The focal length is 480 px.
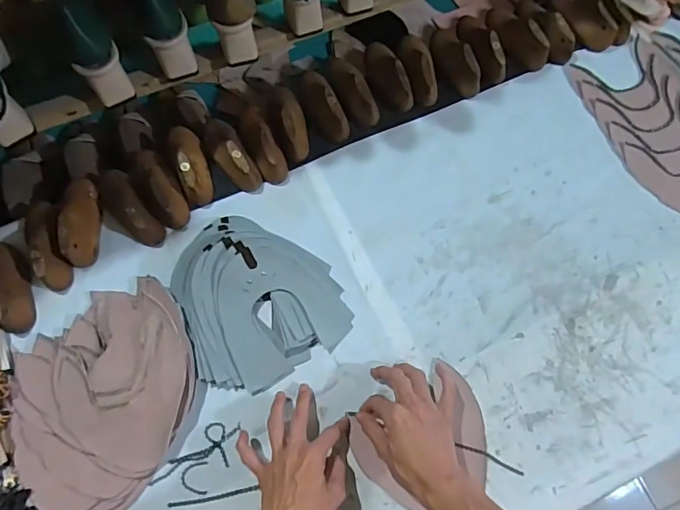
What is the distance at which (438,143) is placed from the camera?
748 millimetres

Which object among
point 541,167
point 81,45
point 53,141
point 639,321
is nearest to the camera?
point 81,45

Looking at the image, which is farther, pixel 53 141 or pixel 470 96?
pixel 53 141

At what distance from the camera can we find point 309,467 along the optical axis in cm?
50.5

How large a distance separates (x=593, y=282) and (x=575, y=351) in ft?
0.345

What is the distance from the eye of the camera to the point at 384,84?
0.766 meters

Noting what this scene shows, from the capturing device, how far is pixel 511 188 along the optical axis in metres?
0.719

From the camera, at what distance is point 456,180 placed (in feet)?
2.394

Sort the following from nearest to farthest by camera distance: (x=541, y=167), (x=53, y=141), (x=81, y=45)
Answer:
(x=81, y=45), (x=541, y=167), (x=53, y=141)

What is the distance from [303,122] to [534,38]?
39.2 centimetres

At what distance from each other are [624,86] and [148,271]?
2.618 ft

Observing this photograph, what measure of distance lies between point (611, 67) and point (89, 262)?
0.874 meters

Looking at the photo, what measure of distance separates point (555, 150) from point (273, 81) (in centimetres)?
54.8

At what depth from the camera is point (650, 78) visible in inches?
30.49

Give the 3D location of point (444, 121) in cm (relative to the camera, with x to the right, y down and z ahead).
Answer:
(16.7, -21.4, 76.0)

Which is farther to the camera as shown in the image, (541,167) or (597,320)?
(541,167)

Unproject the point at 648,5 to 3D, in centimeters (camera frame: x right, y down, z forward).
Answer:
(52.8, -42.7, 80.2)

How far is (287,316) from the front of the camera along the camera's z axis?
24.43 inches

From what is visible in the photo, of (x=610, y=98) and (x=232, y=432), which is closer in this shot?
(x=232, y=432)

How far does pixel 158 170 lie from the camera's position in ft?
2.306

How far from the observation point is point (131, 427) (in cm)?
58.3

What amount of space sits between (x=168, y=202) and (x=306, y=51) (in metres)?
0.504

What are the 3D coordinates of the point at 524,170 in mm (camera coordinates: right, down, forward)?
(284, -130, 726)
